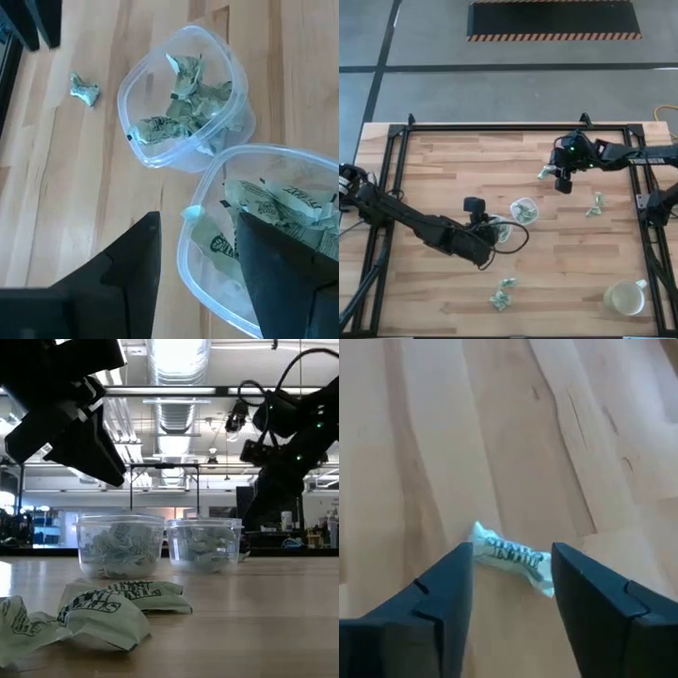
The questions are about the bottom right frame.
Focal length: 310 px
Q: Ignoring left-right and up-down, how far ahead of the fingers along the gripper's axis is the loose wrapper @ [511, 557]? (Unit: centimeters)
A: approximately 4.9 cm
